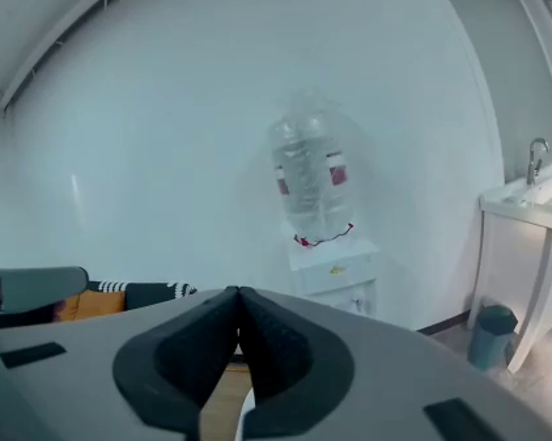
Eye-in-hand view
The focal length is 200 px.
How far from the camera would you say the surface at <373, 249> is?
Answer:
64.5 centimetres
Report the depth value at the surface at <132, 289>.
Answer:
105.1 centimetres
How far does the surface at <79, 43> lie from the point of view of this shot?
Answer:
68.6 centimetres
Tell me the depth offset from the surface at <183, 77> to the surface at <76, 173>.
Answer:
16.8 centimetres
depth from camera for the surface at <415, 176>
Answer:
83.5 centimetres
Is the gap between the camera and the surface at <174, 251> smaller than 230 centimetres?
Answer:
yes
